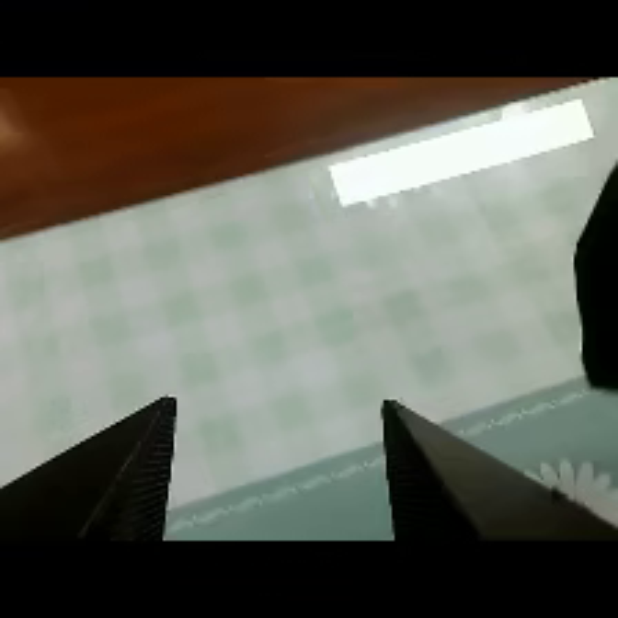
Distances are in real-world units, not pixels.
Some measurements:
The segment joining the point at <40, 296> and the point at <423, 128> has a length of 50.1 cm.
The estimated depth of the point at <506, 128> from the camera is 82.5 cm.
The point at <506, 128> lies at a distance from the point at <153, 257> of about 46.3 cm.
